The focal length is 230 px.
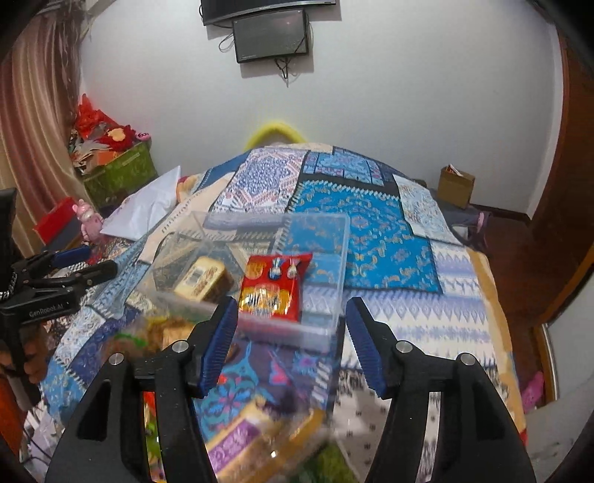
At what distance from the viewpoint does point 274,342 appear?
24.4 centimetres

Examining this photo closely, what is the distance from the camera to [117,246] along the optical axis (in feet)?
2.274

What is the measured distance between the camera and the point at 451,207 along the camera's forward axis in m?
1.008

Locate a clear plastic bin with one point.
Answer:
(334, 237)

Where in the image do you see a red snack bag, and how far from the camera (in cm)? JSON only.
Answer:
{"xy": [273, 288], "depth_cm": 27.7}

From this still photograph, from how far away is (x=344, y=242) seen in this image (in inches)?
9.91

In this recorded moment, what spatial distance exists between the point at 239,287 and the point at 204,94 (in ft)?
4.396

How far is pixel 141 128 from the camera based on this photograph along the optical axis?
50.20 inches

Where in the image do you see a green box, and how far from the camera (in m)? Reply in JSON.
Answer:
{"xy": [118, 174], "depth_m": 1.128}

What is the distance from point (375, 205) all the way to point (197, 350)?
432mm

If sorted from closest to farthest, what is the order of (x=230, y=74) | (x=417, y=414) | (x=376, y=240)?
1. (x=417, y=414)
2. (x=376, y=240)
3. (x=230, y=74)

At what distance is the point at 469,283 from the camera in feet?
0.896

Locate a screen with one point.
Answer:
(270,35)

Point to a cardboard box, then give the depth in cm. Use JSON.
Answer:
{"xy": [454, 183], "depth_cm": 94.2}

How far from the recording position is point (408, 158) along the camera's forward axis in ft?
3.902

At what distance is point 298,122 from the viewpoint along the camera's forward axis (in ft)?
3.882

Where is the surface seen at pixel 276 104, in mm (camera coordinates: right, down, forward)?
(-80, -806, 1122)

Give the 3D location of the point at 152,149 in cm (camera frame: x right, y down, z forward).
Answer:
(-104.2, -73.7, 139.8)

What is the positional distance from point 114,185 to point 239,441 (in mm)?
1564

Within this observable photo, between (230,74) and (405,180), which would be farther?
(230,74)

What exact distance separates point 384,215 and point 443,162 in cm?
117.8

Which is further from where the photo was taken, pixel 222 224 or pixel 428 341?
pixel 222 224
